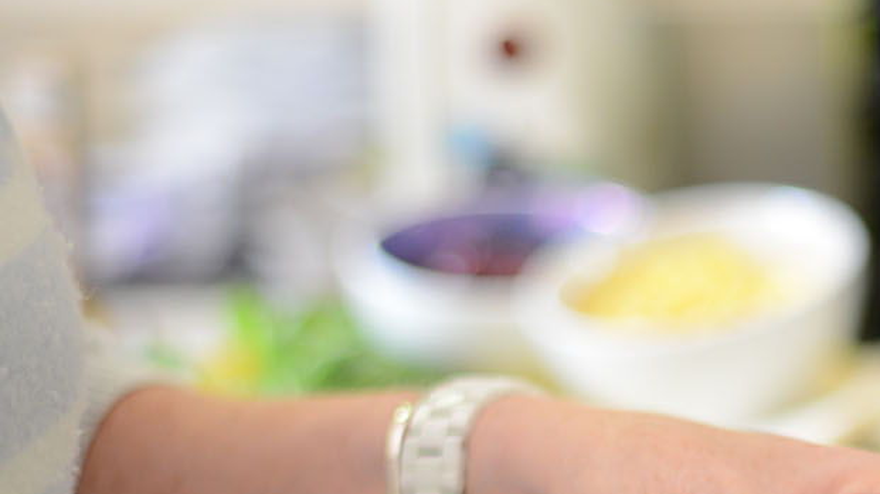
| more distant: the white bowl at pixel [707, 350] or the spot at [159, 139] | spot at [159, 139] |
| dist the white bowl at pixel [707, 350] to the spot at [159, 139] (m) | 0.6 |
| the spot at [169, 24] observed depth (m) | 1.8 |
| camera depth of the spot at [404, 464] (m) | 0.9 |
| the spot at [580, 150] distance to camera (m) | 1.7 |
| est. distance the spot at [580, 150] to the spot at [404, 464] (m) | 0.8 |
